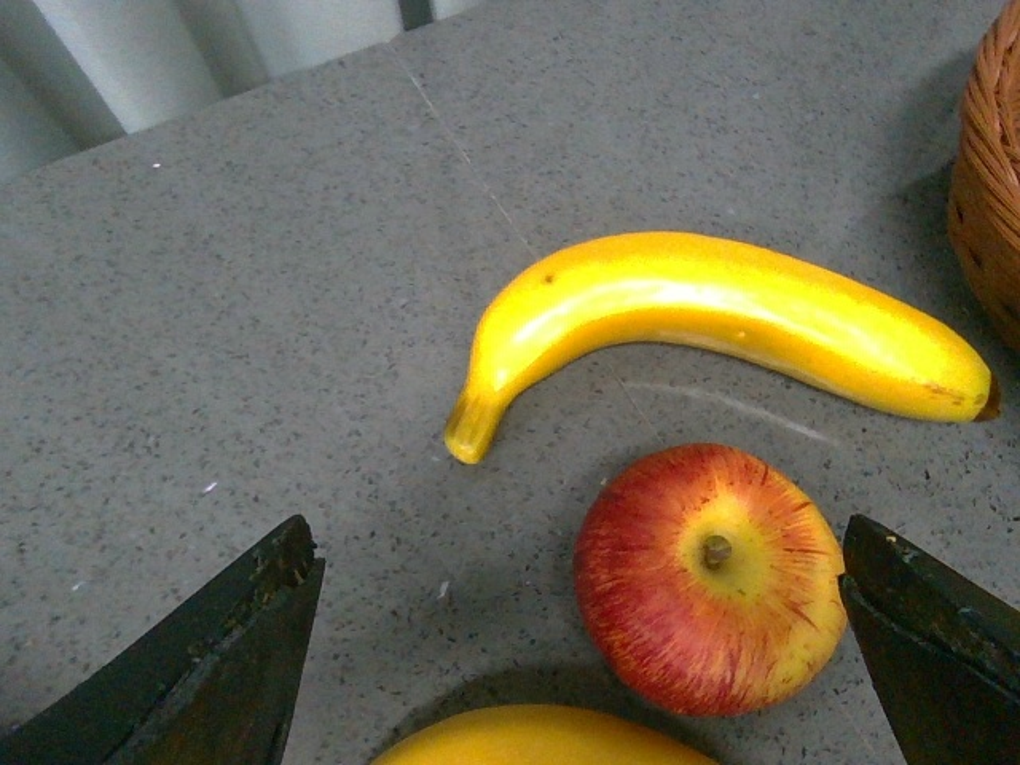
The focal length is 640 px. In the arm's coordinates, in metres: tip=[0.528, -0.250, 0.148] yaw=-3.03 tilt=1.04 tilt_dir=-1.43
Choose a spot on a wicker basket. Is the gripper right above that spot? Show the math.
Wicker basket: at (985, 187)
Spot straight below the gripper: (544, 640)
Error right in the image ≈ 0.154 m
Error up in the image ≈ 0.140 m
Image right, in the arm's axes = (cos(yaw), sin(yaw)) = (cos(-3.03), sin(-3.03)) = (-0.994, -0.111)
Image up, in the arm's axes = (-sin(yaw), cos(yaw)) = (0.111, -0.994)
Move = error right × image right + error up × image up = 0.154 × (-0.994, -0.111) + 0.140 × (0.111, -0.994) = (-0.138, -0.156) m
Goal = tip + move = (0.528, -0.250) + (-0.138, -0.156) = (0.390, -0.406) m
Distance to move = √((-0.138)² + (-0.156)²) = 0.208 m
Lined up (within 0.02 m)? 0.208 ≥ 0.02, so no
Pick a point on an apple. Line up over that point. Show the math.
Apple: at (710, 561)
Spot straight below the gripper: (544, 640)
Error right in the image ≈ 0.039 m
Error up in the image ≈ 0.010 m
Image right, in the arm's axes = (cos(yaw), sin(yaw)) = (cos(-3.03), sin(-3.03)) = (-0.994, -0.111)
Image up, in the arm's axes = (-sin(yaw), cos(yaw)) = (0.111, -0.994)
Move = error right × image right + error up × image up = 0.039 × (-0.994, -0.111) + 0.010 × (0.111, -0.994) = (-0.038, -0.014) m
Goal = tip + move = (0.528, -0.250) + (-0.038, -0.014) = (0.490, -0.264) m
Distance to move = √((-0.038)² + (-0.014)²) = 0.040 m
Already lined up (within 0.02 m)? 0.040 ≥ 0.02, so no
